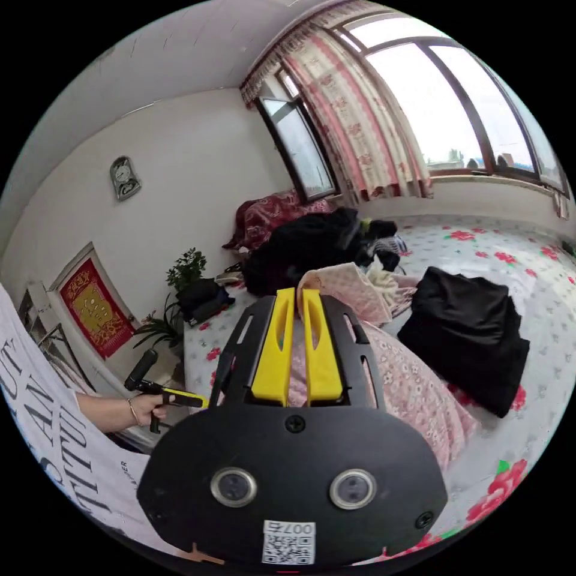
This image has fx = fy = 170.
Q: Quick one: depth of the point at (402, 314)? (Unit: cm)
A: 51.4 cm
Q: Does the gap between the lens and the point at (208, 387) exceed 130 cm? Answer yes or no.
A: No
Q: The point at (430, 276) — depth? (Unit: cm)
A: 46.8 cm
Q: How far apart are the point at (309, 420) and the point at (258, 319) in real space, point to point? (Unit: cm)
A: 5.8 cm
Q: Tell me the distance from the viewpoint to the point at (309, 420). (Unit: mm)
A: 44 mm
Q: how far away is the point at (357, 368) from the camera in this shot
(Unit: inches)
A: 2.5 in
